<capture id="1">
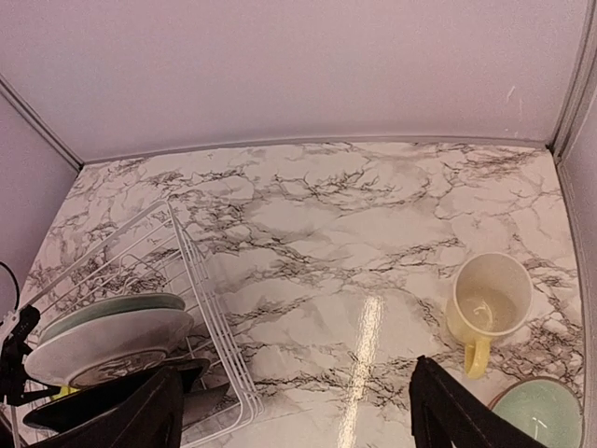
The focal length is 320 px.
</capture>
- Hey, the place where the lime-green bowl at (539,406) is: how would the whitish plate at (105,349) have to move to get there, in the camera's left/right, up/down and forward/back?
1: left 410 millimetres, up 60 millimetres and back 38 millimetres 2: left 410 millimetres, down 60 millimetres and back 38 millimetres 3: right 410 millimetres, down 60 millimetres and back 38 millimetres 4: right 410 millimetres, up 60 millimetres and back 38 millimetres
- 3
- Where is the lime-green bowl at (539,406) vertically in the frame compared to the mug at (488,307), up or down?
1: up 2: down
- 2
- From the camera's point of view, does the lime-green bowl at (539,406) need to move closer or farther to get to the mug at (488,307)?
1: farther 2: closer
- 1
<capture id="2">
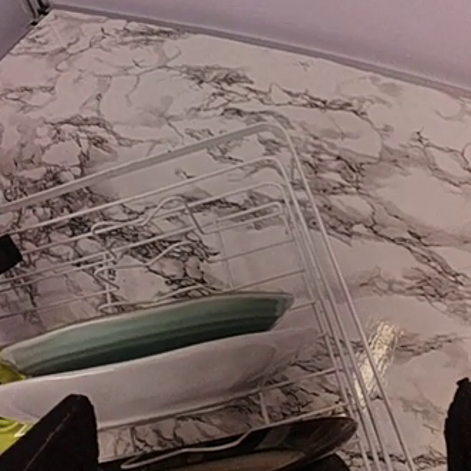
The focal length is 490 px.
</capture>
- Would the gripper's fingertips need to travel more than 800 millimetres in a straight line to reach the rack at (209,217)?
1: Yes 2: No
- 2
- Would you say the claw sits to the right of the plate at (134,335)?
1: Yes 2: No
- 1
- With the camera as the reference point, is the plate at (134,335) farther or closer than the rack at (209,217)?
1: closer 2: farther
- 1
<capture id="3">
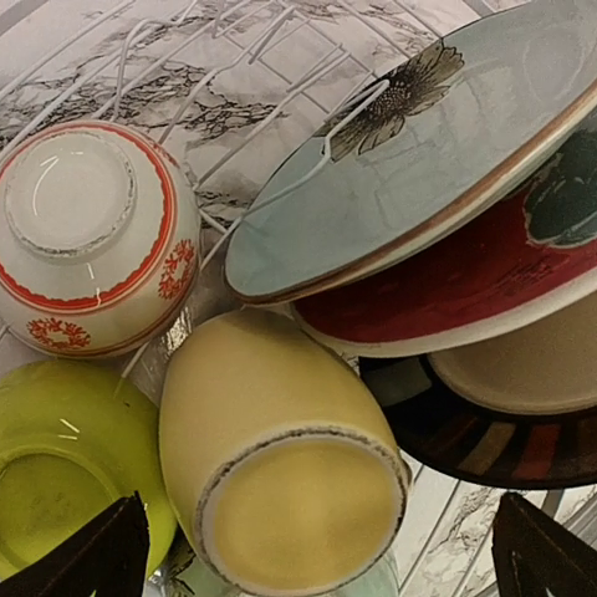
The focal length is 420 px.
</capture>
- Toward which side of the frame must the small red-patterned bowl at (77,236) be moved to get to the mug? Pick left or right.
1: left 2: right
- 2
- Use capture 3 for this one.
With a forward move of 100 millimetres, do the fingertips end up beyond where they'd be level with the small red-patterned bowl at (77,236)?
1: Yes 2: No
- 1
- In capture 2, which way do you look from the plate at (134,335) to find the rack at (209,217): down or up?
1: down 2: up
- 2
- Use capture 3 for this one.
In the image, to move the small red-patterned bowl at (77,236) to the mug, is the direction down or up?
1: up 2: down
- 2
